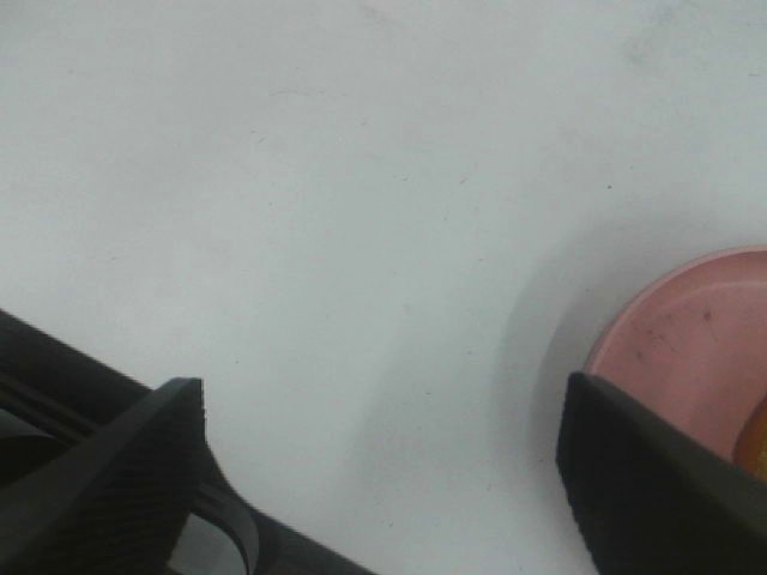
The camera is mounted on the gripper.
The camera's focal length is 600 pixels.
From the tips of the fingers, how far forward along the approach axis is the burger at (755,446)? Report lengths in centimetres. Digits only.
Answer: 12.2
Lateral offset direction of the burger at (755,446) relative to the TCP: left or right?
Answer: right
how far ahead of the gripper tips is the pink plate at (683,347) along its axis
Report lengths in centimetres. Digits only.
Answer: 15.8
